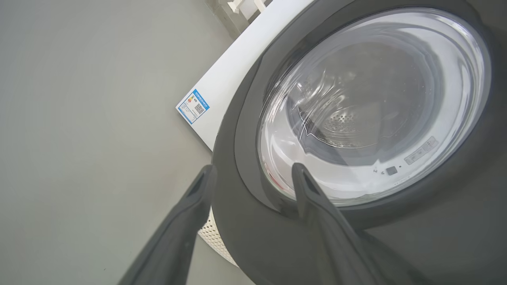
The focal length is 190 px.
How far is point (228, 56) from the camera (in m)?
0.538
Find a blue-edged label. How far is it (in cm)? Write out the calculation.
Position in the image: (192, 108)
Opposite edges: (186, 98), (201, 115)
Size in pixels = sqrt((201 - 186)**2 + (115 - 98)**2) = 23 px
Physical size ~ 7.6 cm
Distance = focal length * physical size / size in pixels = 190 * 7.6 / 23 = 62.8 cm
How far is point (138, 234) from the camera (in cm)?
41.8
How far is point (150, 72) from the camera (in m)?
0.613
